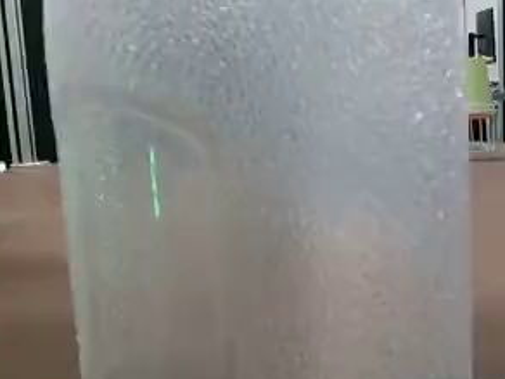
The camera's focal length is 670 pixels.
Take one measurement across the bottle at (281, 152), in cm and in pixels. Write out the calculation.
Actual span ≈ 8.1 cm
Opposite edges: (61, 156), (466, 149)
Span in the image = √((466 − 61)² + (156 − 149)²) = 405 px
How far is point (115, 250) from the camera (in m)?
0.12
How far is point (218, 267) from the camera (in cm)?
12.0
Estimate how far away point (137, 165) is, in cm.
11.9
